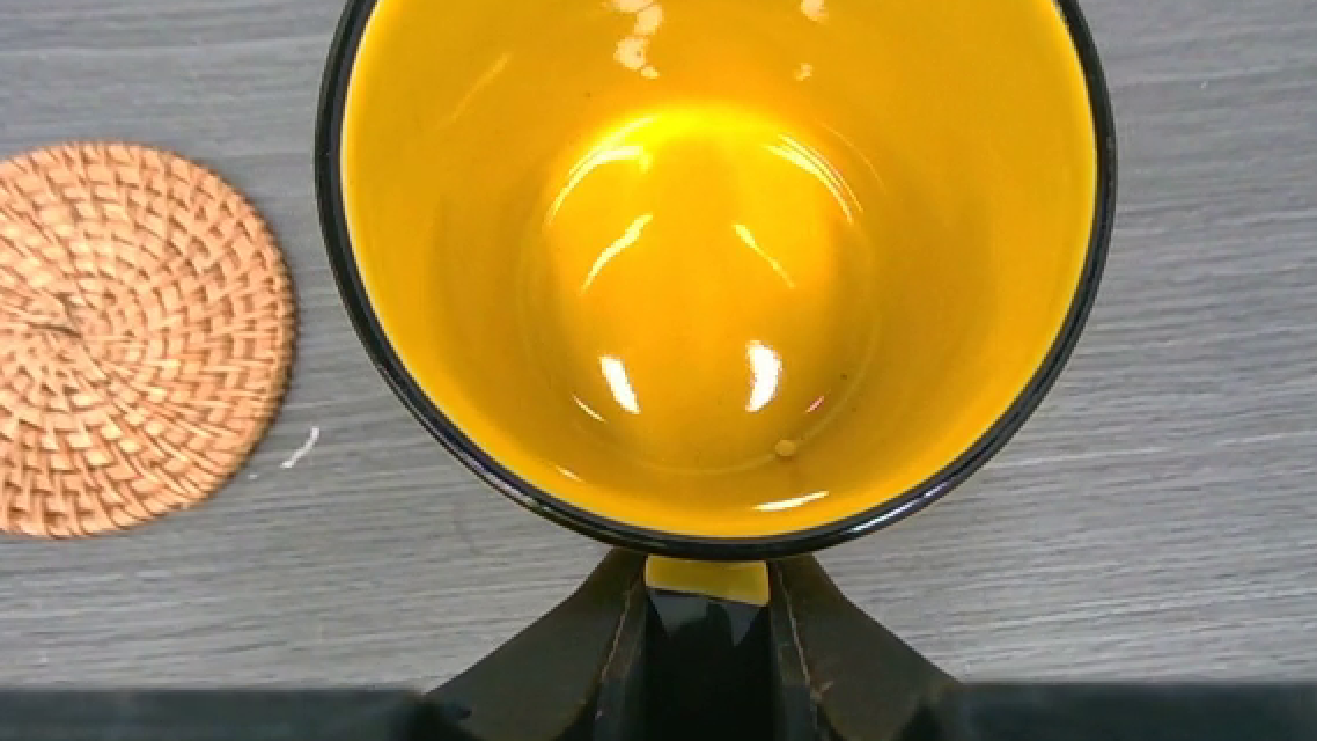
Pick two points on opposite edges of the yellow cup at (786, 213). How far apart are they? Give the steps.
Physical size ≈ 8.5 cm
Edge pixels: (322, 213), (1109, 213)
Apparent size = 1109 − 322 = 787 px
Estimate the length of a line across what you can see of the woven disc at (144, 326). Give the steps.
Physical size ≈ 9.1 cm
Edge pixels: (144, 149), (144, 519)
Apparent size = 519 − 149 = 370 px
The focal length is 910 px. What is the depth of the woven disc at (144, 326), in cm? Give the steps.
Depth = focal length × physical size ÷ apparent size = 910 × 9.1 ÷ 370 = 22.4 cm
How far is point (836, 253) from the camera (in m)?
0.14
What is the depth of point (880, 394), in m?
0.14
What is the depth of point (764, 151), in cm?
14.3
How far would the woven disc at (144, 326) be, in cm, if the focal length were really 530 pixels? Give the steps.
Depth = focal length × physical size ÷ apparent size = 530 × 9.1 ÷ 370 = 13.0 cm
